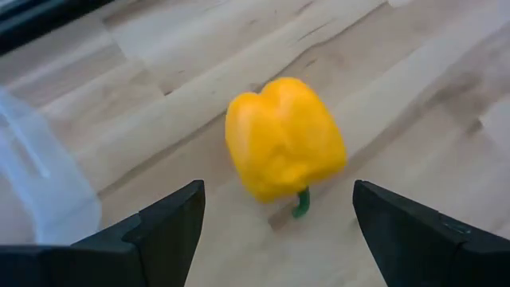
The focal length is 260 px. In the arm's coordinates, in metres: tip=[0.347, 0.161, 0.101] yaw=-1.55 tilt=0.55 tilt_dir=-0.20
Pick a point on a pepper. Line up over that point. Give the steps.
Pepper: pixel (285, 146)
Spot straight below the gripper: (263, 192)
Offset right in the image: about 0.012 m
Offset up in the image: about 0.027 m
Image right, in the arm's axes = (cos(yaw), sin(yaw)) = (cos(-1.55), sin(-1.55)) = (0.021, -1.000)
Image up, in the arm's axes = (-sin(yaw), cos(yaw)) = (1.000, 0.021)
Move = offset right * image right + offset up * image up = 0.012 * (0.021, -1.000) + 0.027 * (1.000, 0.021) = (0.027, -0.011) m
New position = tip + move = (0.347, 0.161) + (0.027, -0.011) = (0.374, 0.150) m
Distance to move = sqrt(0.027^2 + (-0.011)^2) = 0.029 m
Lined up before the move (within 0.02 m)? 0.029 >= 0.02, so no
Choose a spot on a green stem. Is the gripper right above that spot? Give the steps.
Green stem: pixel (300, 210)
Spot straight below the gripper: (263, 192)
Offset right in the image: about 0.039 m
Offset up in the image: about -0.014 m
Image right, in the arm's axes = (cos(yaw), sin(yaw)) = (cos(-1.55), sin(-1.55)) = (0.021, -1.000)
Image up, in the arm's axes = (-sin(yaw), cos(yaw)) = (1.000, 0.021)
Move = offset right * image right + offset up * image up = 0.039 * (0.021, -1.000) + (-0.014) * (1.000, 0.021) = (-0.013, -0.039) m
New position = tip + move = (0.347, 0.161) + (-0.013, -0.039) = (0.334, 0.122) m
Distance to move = sqrt((-0.013)^2 + (-0.039)^2) = 0.041 m
Lined up (within 0.02 m)? 0.041 >= 0.02, so no
